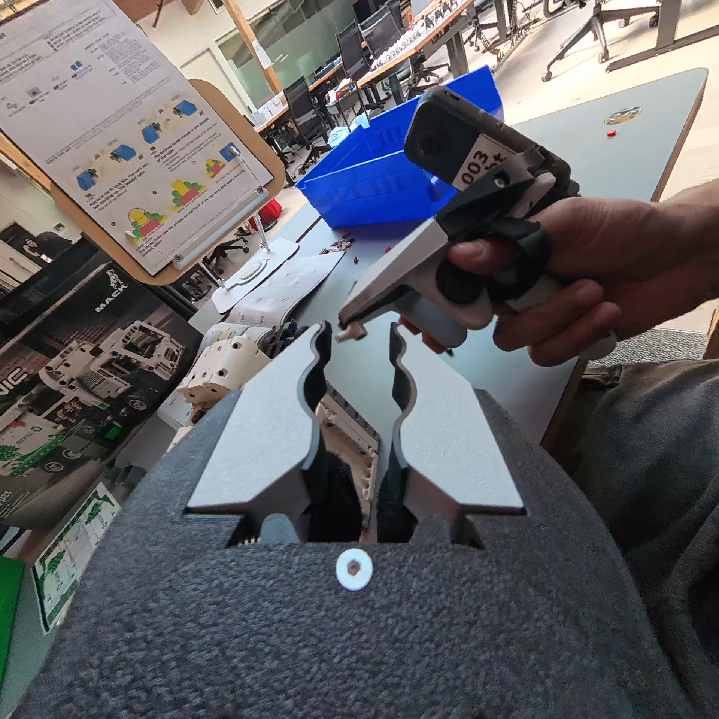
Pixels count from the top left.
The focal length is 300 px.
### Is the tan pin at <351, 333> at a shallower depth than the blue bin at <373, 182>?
yes

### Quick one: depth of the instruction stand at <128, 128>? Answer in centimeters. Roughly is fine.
Somewhere near 51cm.

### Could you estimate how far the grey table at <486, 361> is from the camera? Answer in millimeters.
Around 255mm.

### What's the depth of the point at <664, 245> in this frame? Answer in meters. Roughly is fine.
Close to 0.16m.

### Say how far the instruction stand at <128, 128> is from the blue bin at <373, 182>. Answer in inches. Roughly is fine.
Around 17in.

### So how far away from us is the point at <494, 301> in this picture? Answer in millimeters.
165mm or so.

